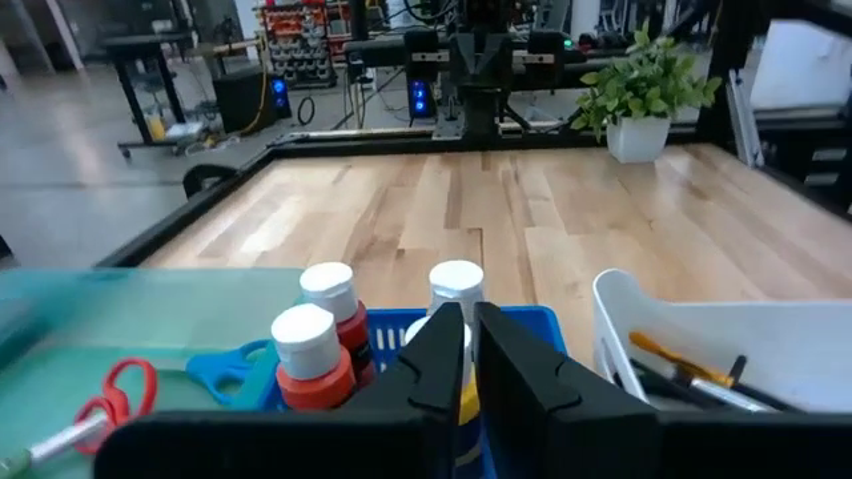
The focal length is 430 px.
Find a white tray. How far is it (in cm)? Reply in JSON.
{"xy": [791, 337], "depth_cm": 24.9}
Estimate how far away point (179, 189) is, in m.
3.163
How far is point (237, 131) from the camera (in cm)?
436.5
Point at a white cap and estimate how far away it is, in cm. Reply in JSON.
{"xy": [302, 325], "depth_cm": 18.5}
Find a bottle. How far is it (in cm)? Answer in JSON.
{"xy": [314, 374], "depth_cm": 18.3}
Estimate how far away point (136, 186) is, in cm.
322.4
